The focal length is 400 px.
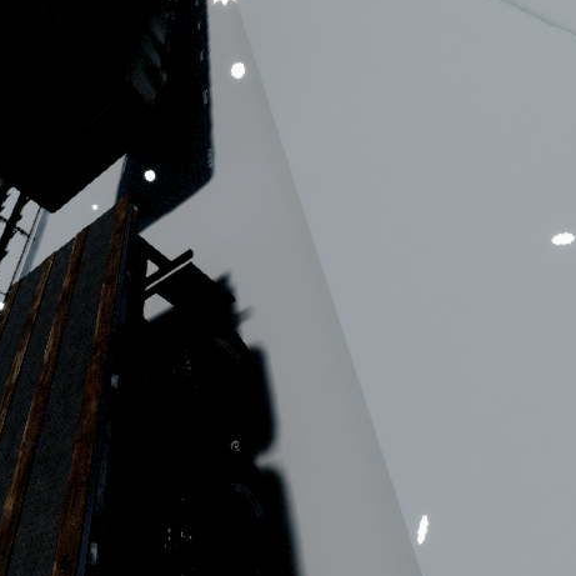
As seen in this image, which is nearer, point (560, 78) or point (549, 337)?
point (549, 337)

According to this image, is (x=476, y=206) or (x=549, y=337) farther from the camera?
(x=476, y=206)

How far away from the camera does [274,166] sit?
584cm

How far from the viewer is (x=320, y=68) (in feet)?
18.4

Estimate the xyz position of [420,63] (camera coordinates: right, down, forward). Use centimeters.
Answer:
(134, -230, 444)

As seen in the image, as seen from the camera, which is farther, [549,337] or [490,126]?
[490,126]

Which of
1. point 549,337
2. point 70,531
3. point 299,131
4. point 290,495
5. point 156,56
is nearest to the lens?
point 70,531

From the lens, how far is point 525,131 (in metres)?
3.27

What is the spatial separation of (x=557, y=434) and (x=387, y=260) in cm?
161

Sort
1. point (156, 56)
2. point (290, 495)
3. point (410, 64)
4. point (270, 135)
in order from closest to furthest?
point (290, 495)
point (410, 64)
point (270, 135)
point (156, 56)

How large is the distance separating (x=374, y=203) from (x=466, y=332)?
1526mm

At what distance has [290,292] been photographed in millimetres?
4319

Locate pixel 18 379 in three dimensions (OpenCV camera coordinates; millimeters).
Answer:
(-2329, 788, 3196)

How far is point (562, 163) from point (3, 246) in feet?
38.5

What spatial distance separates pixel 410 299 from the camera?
2.99 metres

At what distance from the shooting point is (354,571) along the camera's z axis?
261 cm

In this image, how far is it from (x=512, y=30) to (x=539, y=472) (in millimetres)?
3812

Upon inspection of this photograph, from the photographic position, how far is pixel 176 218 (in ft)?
21.9

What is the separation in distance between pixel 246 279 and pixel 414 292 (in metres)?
2.31

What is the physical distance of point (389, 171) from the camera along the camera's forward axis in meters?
3.82

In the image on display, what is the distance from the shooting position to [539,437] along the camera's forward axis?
7.07ft

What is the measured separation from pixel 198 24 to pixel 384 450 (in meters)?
13.9

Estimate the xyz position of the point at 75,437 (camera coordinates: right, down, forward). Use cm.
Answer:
(-135, 95, 236)
